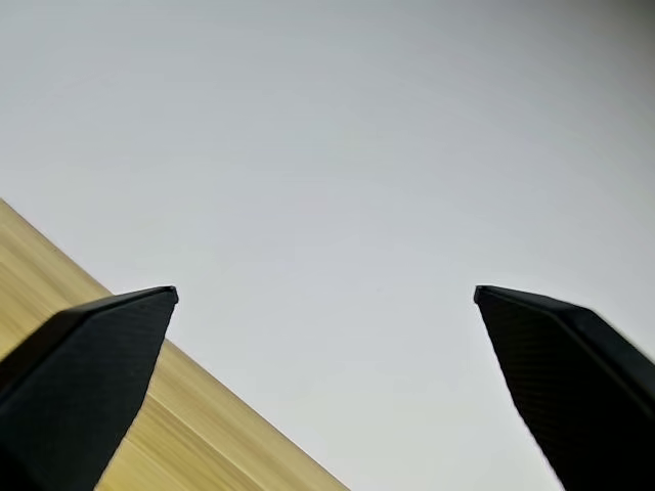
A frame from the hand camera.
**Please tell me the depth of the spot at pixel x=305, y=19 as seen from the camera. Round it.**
about 29 in

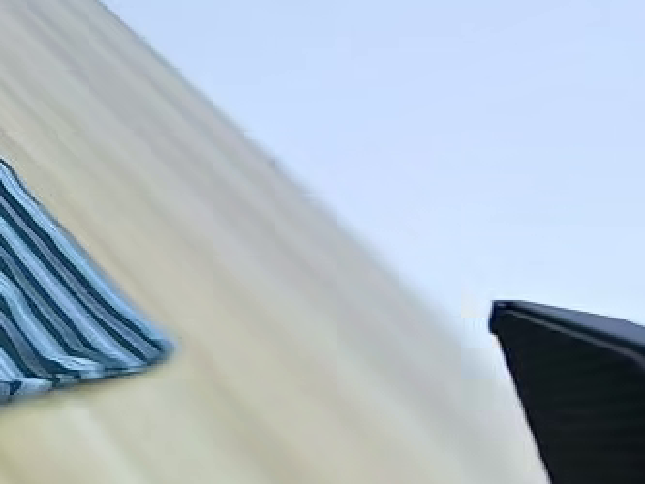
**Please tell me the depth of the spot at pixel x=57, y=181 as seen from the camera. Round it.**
about 15 in

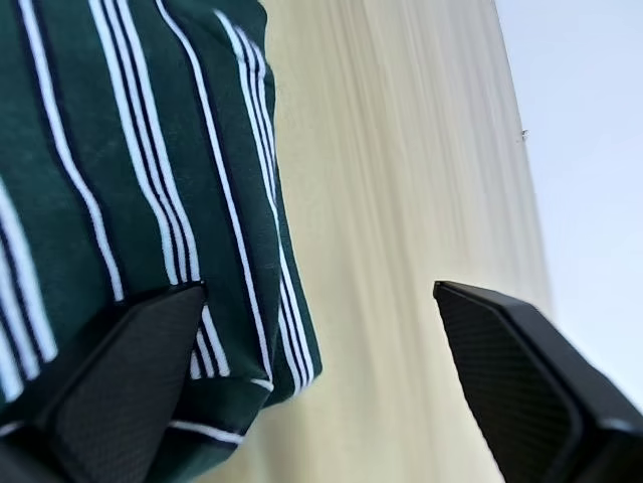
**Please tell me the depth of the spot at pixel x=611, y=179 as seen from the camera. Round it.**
about 18 in

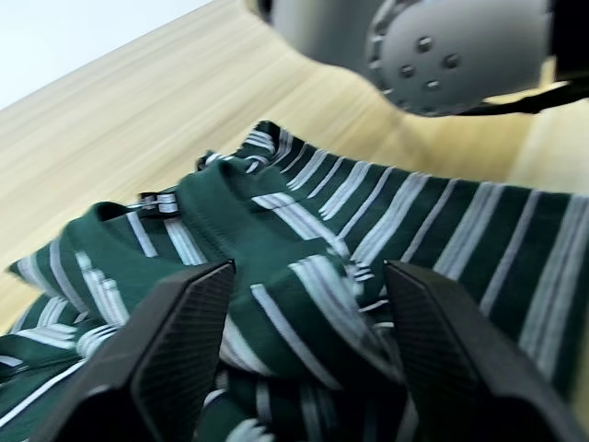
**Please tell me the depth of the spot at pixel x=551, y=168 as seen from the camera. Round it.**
about 6 in

